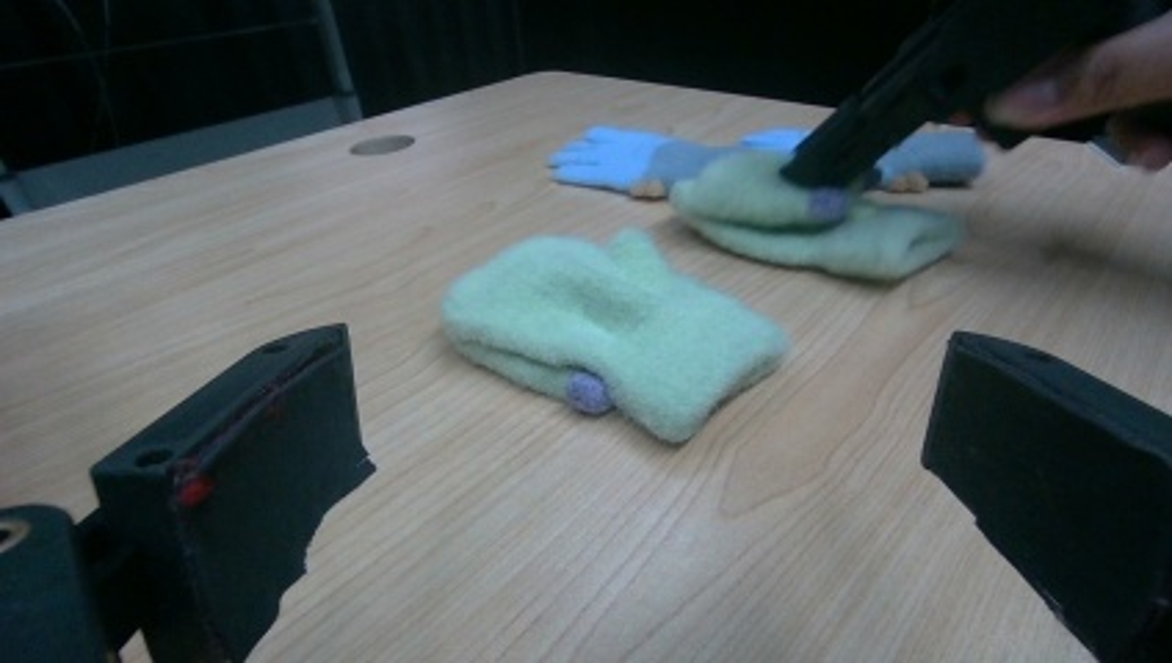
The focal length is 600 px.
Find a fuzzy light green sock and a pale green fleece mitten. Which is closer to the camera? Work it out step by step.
Fuzzy light green sock: pixel (739, 203), depth ≈ 26.3 cm
Pale green fleece mitten: pixel (576, 313), depth ≈ 20.7 cm
Comparison: 20.7 < 26.3
Answer: pale green fleece mitten
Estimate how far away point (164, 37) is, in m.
1.391
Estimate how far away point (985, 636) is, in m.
0.128
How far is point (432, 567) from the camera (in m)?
0.151
